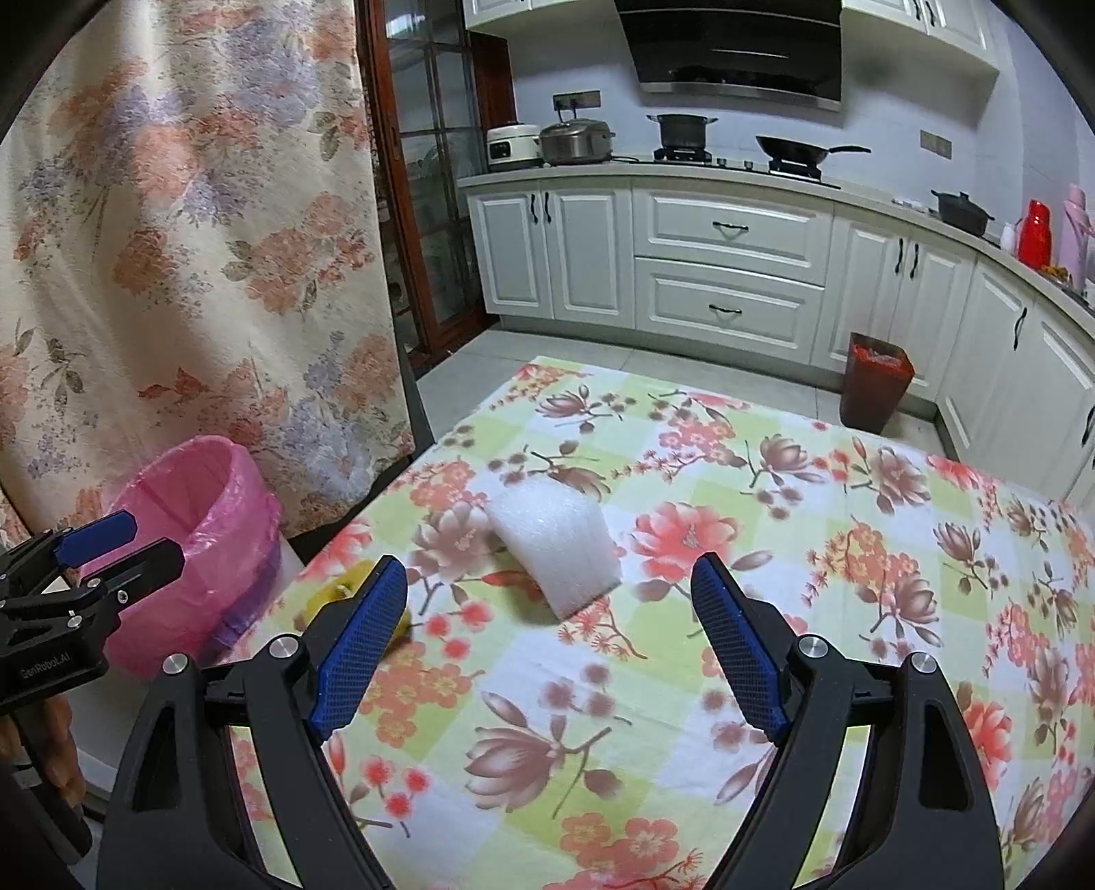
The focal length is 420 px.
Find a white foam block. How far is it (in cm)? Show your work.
Pixel: (553, 530)
Edges: (522, 565), (600, 508)
Apparent span = sqrt((600 - 522)^2 + (565 - 508)^2) = 97 px
True span: about 5.6 cm
Depth = focal length * true span / apparent span = 420 * 5.6 / 97 = 24.2 cm
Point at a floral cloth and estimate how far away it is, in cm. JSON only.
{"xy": [590, 749], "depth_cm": 18.1}
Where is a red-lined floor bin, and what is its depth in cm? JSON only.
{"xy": [880, 372], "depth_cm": 103.7}
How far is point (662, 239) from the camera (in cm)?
136.9
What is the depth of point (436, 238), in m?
1.827
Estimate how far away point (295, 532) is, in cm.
50.4
